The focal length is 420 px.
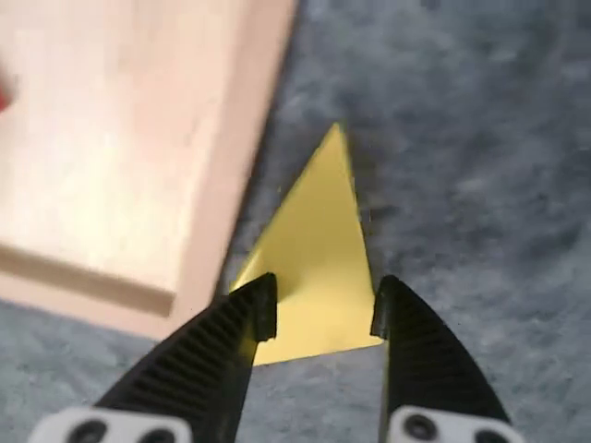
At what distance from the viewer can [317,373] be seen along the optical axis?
0.148 meters

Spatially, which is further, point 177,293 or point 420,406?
point 177,293

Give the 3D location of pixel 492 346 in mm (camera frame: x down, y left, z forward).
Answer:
(42, -64, 141)

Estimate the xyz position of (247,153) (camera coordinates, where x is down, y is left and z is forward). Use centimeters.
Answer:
(-1.7, 1.4, 10.2)

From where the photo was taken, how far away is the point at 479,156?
0.113 metres

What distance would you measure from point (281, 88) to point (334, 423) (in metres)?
0.125

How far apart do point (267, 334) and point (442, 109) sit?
7.5 centimetres

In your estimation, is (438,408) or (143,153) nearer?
(438,408)

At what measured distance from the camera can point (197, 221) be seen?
0.370 feet

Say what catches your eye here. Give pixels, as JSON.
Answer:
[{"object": "yellow triangle", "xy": [314, 250]}]

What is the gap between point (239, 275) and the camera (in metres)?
0.129

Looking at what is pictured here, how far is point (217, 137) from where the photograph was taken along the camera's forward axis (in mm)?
102

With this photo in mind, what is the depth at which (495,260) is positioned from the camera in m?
0.127

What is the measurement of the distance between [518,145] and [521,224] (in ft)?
0.080

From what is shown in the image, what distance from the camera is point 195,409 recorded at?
0.260 ft

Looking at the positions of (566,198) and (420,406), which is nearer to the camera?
(420,406)

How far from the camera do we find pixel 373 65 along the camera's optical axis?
10.2cm

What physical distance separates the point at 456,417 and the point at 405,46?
0.081m
